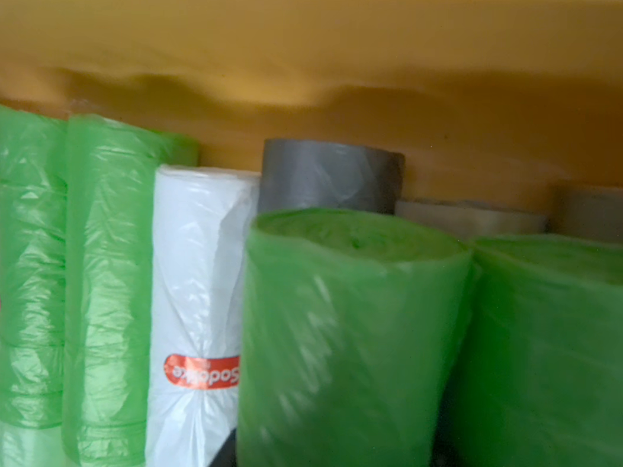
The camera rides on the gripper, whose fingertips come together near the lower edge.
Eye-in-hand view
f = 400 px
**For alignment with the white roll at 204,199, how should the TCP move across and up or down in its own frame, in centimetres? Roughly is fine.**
left: 4 and up: 4

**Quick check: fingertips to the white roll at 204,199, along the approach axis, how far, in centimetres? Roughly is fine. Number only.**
5

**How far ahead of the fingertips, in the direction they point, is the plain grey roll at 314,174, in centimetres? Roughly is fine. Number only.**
4

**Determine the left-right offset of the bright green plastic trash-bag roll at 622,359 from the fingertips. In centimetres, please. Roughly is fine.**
right: 4

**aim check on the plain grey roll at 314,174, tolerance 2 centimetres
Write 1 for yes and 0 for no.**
0

